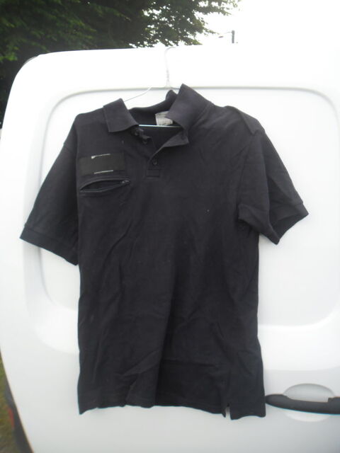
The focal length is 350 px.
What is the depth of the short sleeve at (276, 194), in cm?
84.0
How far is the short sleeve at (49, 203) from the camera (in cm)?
86.0
